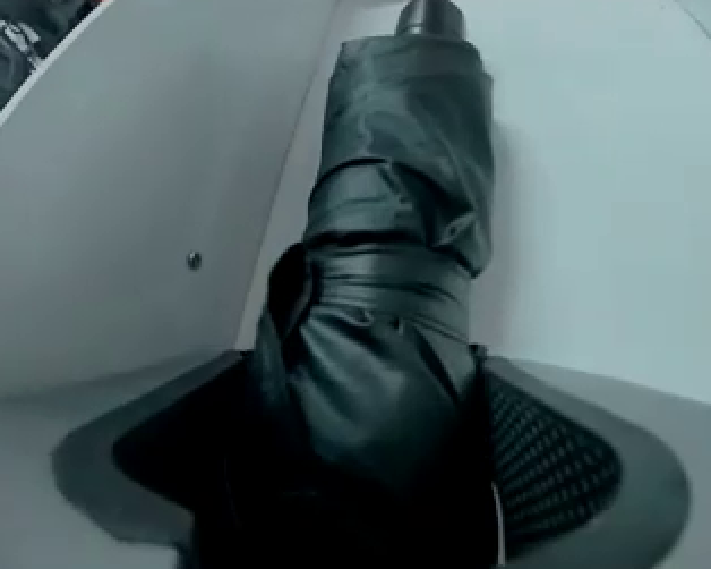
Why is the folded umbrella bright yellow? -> It isn't yellow; it's dark, nearly black.
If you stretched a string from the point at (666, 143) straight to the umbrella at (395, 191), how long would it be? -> approximately 14.6 cm
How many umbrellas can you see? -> Just one.
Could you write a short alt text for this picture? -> A folded dark umbrella stands upright between the gripper's fingers against pale panels.
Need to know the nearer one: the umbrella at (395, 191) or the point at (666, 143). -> the umbrella at (395, 191)
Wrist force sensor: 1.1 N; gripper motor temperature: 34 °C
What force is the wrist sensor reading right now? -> 1.1 N
